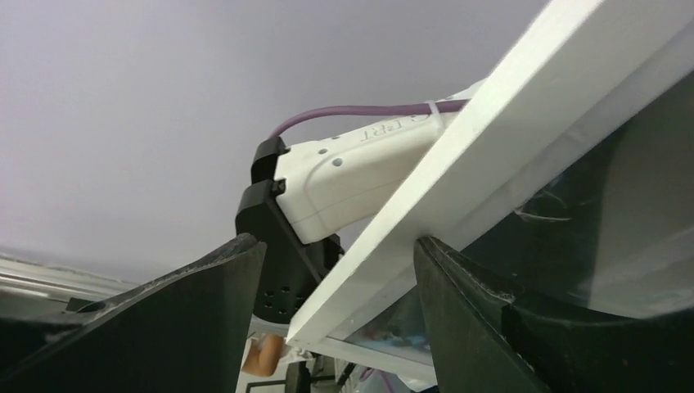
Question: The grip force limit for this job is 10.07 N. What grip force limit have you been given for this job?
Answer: 10.07 N

Question: closer one? the white bar at pixel x=490, y=146 / the spot at x=571, y=37
Answer: spot at x=571, y=37

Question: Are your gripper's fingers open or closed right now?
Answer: They are open.

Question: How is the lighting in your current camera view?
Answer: The view is rather dim, with a grey cast and dark shadows on the gripper fingers.

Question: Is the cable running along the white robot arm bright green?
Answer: No, it's purple.

